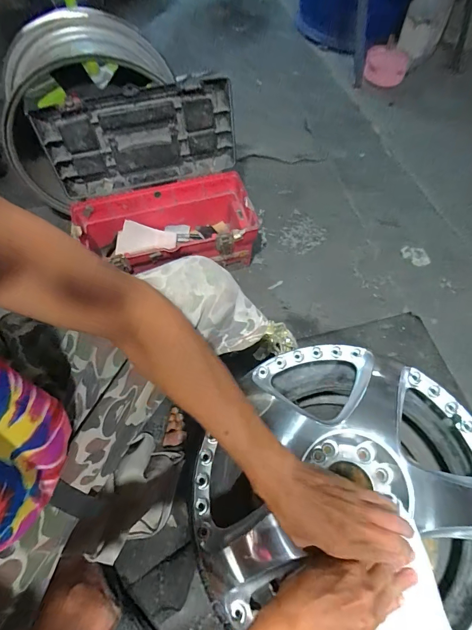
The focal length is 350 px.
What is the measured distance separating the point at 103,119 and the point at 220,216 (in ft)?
1.18

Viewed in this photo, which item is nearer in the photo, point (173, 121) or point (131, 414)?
point (131, 414)

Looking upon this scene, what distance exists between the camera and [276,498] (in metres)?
0.37

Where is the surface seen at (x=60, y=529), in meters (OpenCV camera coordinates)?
(-0.184, 0.223, 0.362)

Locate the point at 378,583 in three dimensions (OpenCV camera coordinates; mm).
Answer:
(149, 279, 361)

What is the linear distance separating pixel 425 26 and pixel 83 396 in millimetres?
1668

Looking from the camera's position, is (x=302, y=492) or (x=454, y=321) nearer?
(x=302, y=492)

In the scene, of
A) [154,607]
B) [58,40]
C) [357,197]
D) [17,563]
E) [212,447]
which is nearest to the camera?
[17,563]

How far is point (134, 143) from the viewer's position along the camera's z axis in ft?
2.71

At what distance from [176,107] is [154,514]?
2.828 ft

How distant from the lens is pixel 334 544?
358mm

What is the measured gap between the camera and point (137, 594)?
60.9 centimetres

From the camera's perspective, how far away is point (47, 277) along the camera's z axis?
0.25 meters

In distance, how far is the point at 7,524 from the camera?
0.26 meters

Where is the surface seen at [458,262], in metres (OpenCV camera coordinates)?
(0.630, -0.149, 0.983)

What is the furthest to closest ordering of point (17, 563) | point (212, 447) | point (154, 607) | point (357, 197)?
1. point (357, 197)
2. point (154, 607)
3. point (212, 447)
4. point (17, 563)

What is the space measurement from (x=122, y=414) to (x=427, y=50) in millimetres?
1792

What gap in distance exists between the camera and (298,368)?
638mm

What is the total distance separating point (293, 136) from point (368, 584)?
127.9 cm

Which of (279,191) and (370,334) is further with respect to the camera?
(279,191)

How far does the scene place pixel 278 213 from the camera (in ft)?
3.48

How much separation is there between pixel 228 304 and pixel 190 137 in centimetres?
58.6

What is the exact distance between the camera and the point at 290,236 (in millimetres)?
1017
